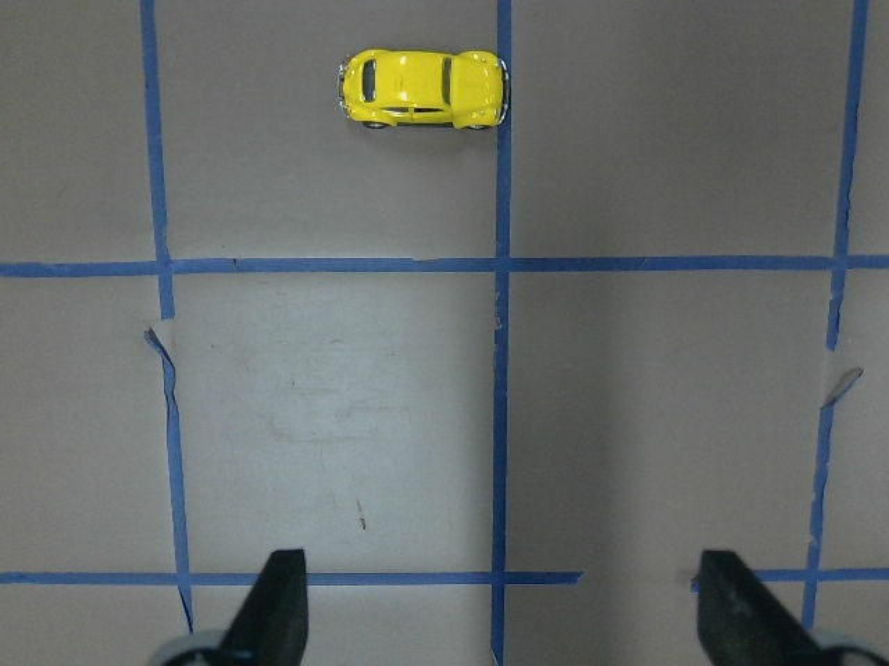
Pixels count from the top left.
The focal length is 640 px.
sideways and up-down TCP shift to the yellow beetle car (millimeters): left by 51, then up by 185
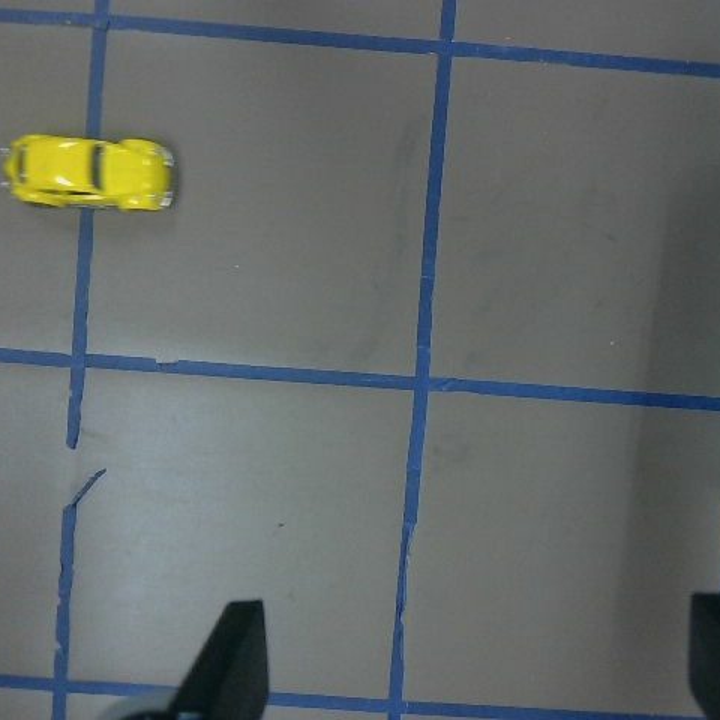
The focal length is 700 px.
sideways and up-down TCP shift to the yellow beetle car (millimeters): left by 263, then up by 150
